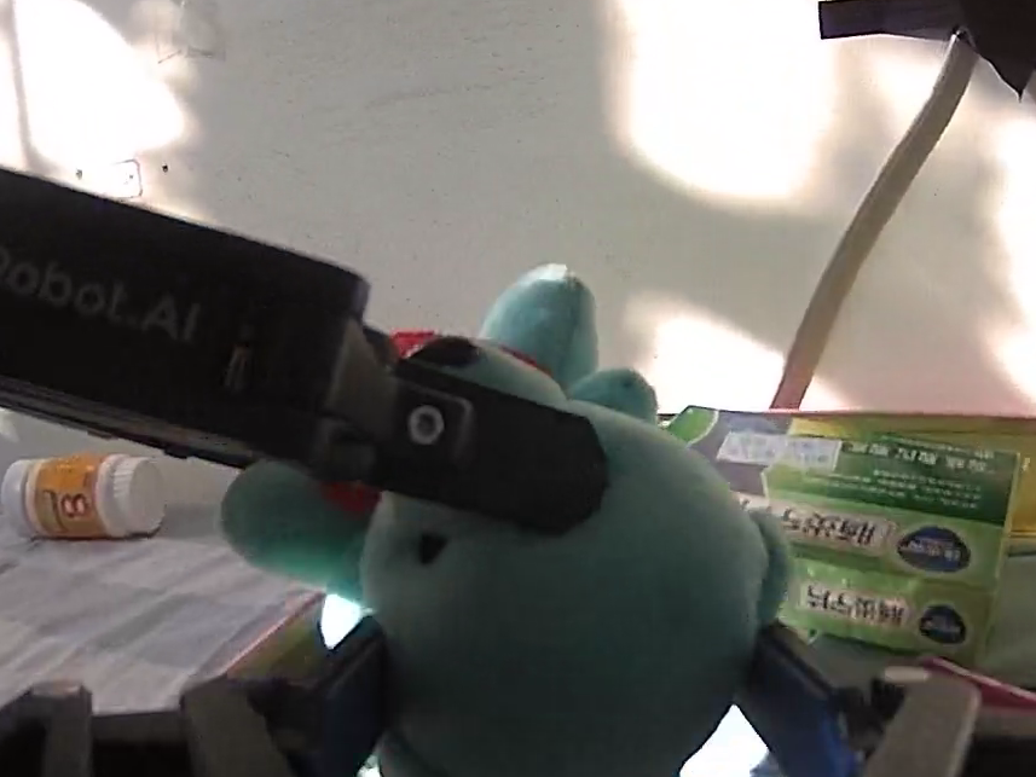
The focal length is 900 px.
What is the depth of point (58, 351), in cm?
7.4
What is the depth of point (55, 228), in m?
0.07
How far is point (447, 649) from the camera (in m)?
0.12
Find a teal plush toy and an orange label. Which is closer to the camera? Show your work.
Teal plush toy: at (553, 670), depth: about 12.1 cm
Orange label: at (62, 485), depth: about 49.6 cm
Comparison: 12.1 < 49.6
Closer: teal plush toy
